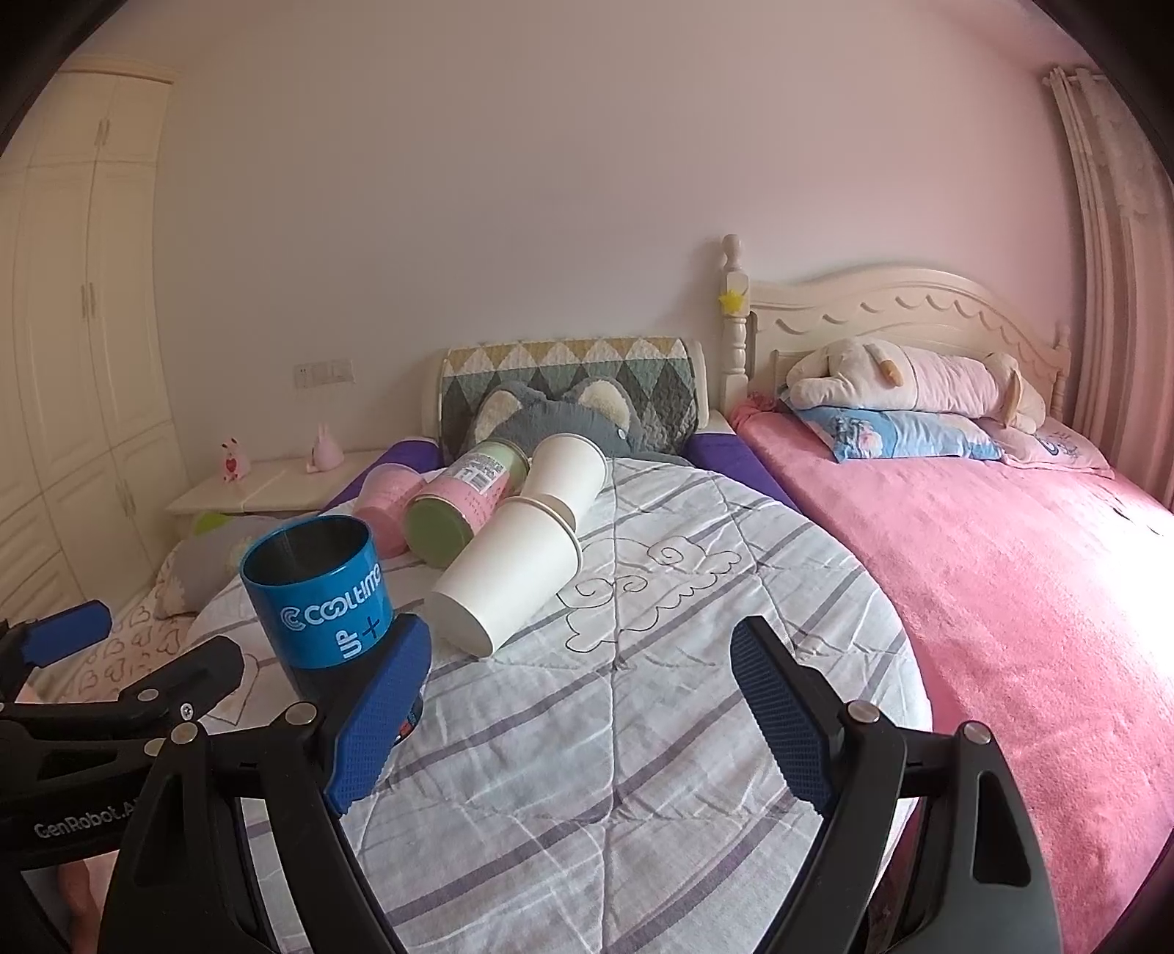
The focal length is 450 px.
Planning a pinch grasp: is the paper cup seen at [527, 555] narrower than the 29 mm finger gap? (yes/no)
no
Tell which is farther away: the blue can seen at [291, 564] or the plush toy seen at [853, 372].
the plush toy
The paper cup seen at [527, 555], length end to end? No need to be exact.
104 mm
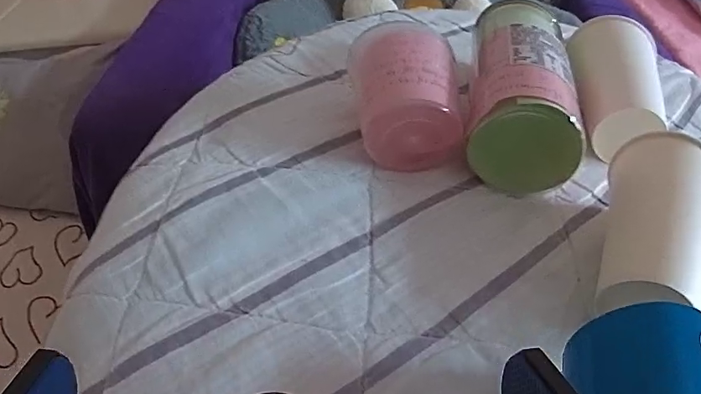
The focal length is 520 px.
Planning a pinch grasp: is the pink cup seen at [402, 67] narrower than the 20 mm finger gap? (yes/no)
no
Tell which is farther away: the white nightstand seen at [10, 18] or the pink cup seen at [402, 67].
the white nightstand
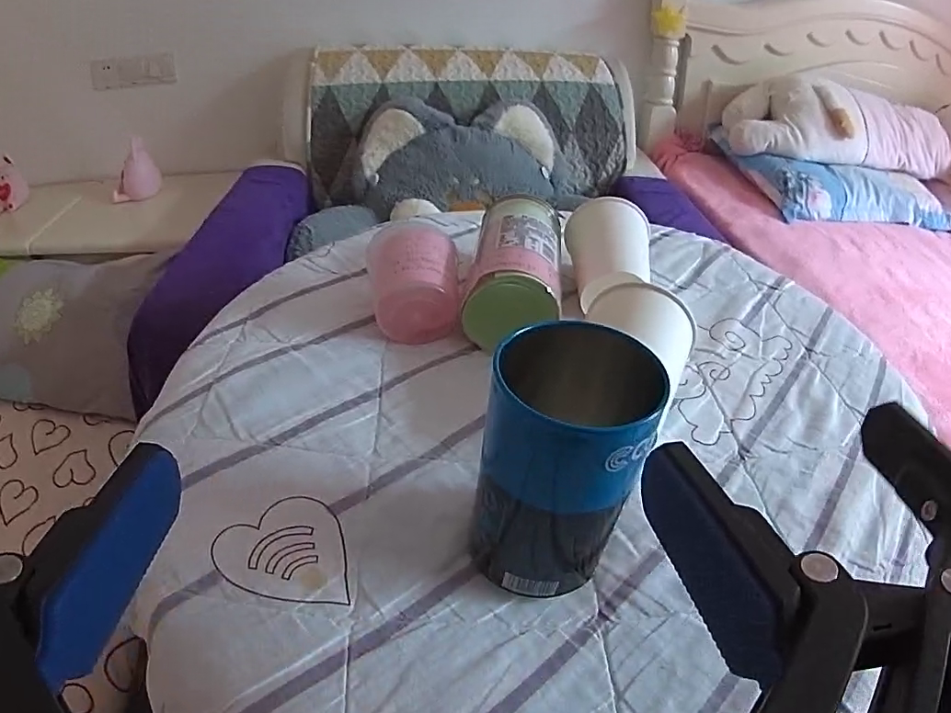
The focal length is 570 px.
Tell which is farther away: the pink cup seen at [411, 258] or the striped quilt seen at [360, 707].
the pink cup
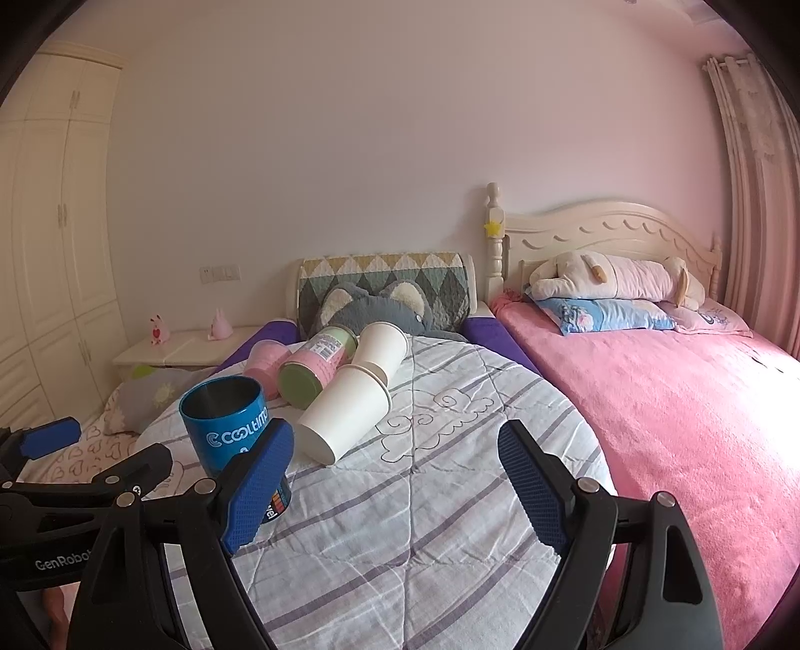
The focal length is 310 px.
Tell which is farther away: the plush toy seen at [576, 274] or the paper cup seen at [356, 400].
the plush toy
